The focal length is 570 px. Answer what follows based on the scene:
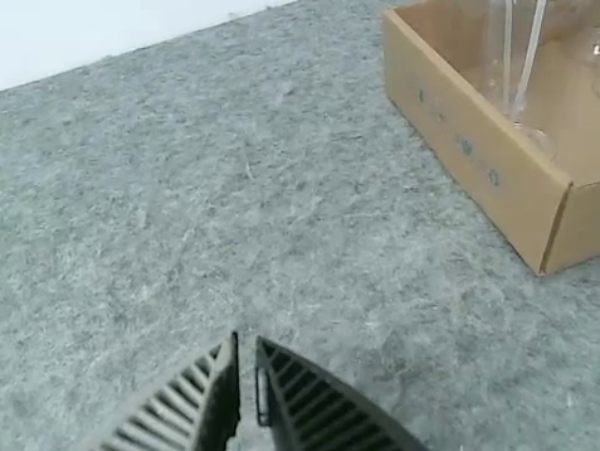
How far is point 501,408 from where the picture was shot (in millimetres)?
195

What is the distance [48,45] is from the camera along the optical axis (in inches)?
16.73

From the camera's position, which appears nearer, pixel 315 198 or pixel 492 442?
pixel 492 442

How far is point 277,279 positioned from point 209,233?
48 mm

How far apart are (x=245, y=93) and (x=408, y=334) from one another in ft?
0.66

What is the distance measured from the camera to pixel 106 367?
0.23m

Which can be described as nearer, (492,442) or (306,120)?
(492,442)

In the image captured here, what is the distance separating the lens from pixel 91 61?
0.44 meters

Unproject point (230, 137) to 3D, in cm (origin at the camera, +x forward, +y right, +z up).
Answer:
(32.8, -4.0, 5.0)

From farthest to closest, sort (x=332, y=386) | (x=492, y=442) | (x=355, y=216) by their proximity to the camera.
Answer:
(x=355, y=216), (x=492, y=442), (x=332, y=386)

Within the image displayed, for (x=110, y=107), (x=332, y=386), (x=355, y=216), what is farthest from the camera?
(x=110, y=107)

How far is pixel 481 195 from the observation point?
0.865 ft

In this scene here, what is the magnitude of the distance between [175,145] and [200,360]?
231 millimetres

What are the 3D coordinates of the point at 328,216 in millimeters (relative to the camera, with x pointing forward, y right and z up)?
(273, 14, 4)

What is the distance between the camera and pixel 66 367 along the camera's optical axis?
23.5cm

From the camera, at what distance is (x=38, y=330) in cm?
25.1

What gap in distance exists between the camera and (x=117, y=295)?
0.26m

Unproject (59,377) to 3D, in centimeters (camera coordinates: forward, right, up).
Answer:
(23.2, -9.9, -6.3)

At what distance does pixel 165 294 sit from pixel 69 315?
1.73 inches

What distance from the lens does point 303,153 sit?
31.0 cm

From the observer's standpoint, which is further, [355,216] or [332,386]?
[355,216]

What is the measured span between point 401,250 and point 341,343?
0.05m

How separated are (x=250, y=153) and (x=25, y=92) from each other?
0.19 metres
